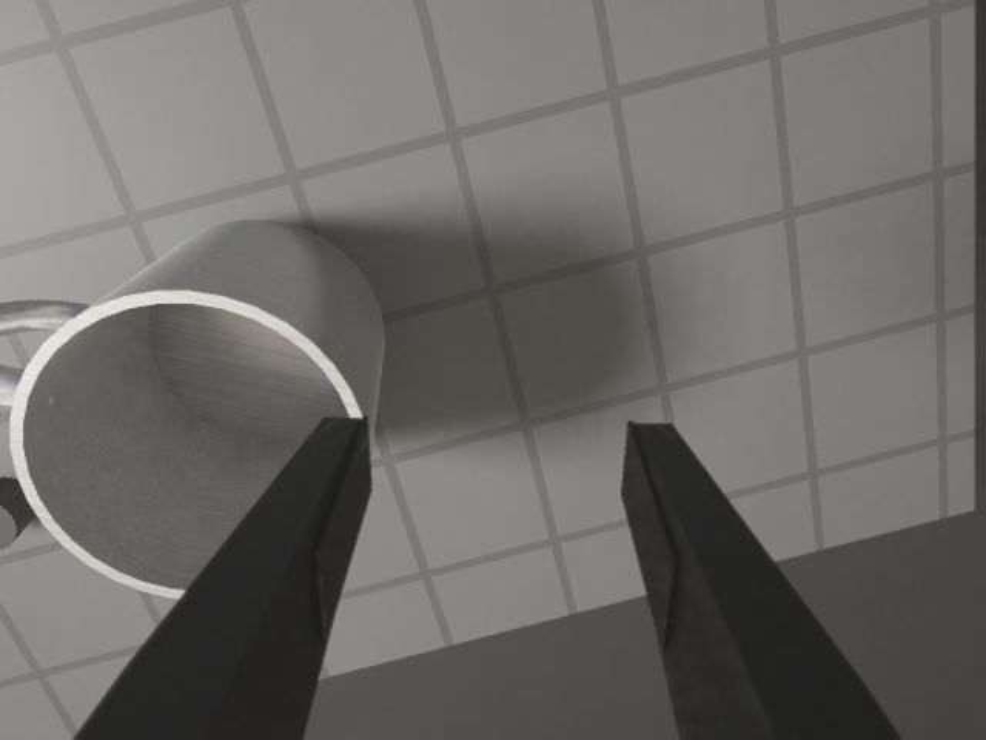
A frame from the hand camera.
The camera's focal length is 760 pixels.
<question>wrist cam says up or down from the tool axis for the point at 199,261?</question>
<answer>Up.</answer>
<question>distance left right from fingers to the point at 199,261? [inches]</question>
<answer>Left 3.2 inches.</answer>
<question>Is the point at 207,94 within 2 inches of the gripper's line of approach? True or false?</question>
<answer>False.</answer>
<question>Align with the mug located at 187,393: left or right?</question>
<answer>Left.</answer>
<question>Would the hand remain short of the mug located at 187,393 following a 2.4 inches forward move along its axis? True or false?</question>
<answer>True.</answer>
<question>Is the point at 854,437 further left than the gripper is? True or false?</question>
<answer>False.</answer>
